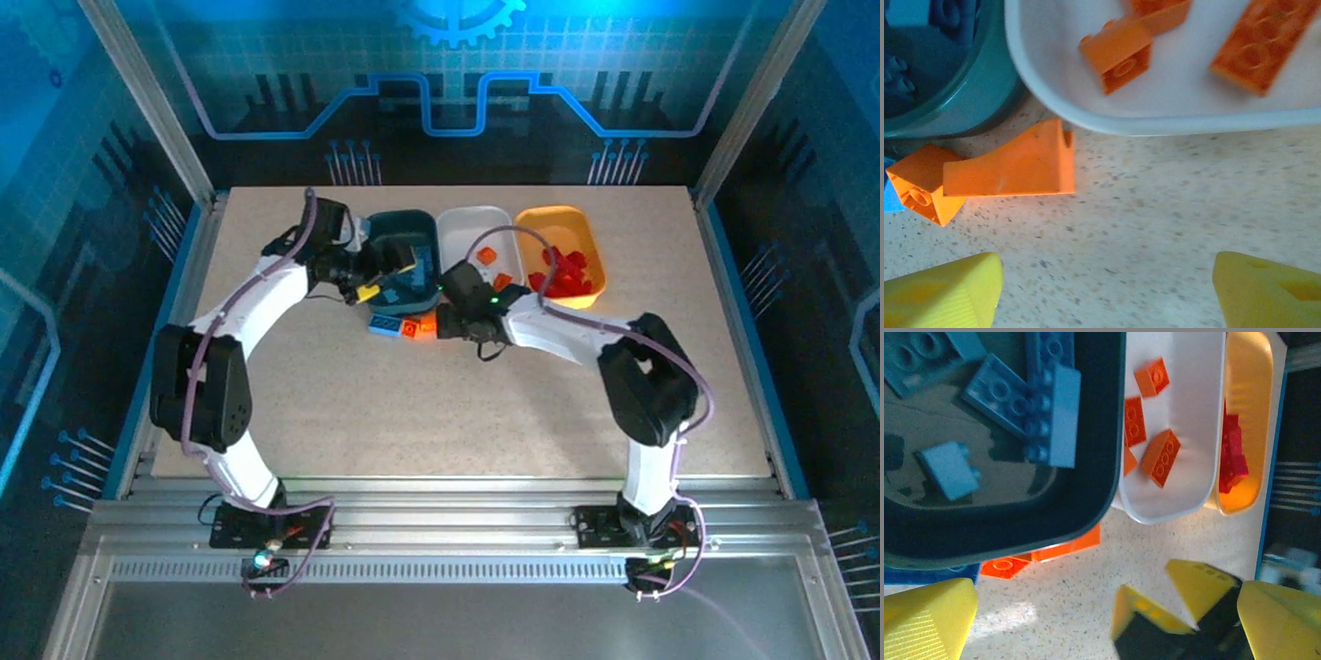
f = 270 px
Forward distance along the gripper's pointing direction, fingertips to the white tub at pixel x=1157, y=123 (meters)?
~0.025 m
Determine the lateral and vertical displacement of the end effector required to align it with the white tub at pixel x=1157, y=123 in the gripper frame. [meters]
0.018 m right and 0.044 m up
